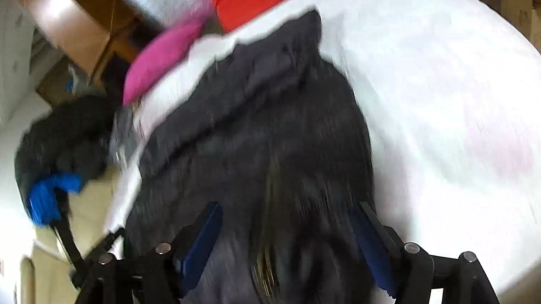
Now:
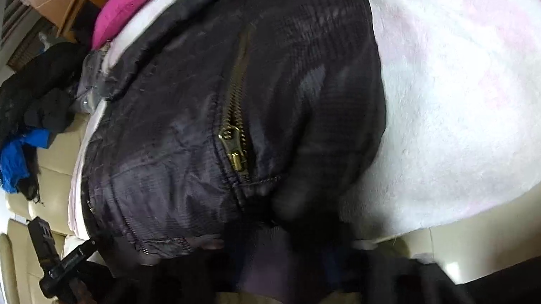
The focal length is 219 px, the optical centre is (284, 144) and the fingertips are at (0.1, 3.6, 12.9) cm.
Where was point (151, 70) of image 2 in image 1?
[186, 168]
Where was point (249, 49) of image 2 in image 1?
[275, 192]
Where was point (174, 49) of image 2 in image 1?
[206, 154]
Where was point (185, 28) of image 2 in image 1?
[214, 130]
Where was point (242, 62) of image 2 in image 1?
[270, 204]
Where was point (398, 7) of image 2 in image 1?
[400, 146]
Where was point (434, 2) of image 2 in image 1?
[436, 136]
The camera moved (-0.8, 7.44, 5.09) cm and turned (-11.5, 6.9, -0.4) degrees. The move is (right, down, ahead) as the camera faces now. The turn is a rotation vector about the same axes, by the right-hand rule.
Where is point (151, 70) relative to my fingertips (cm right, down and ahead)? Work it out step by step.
In image 1: (186, 168)
Lens distortion: too large to triangulate
Depth ~ 24.8 cm
Right of the camera ~ -18.2 cm
Down from the camera ~ -10.1 cm
Offset = (right, down, depth) - fingertips = (-18.2, -10.1, 24.8) - (0.1, 3.6, 12.9) = (-18.3, -13.7, 11.9) cm
Between the fingers? no
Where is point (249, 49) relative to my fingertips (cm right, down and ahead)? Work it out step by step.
In image 1: (275, 192)
Lens distortion: too large to triangulate
Depth ~ 14.6 cm
Right of the camera ~ -2.5 cm
Down from the camera ~ -6.8 cm
Offset = (right, down, depth) - fingertips = (-2.5, -6.8, 14.6) - (0.1, 3.6, 12.9) = (-2.6, -10.4, 1.7) cm
Between the fingers? no
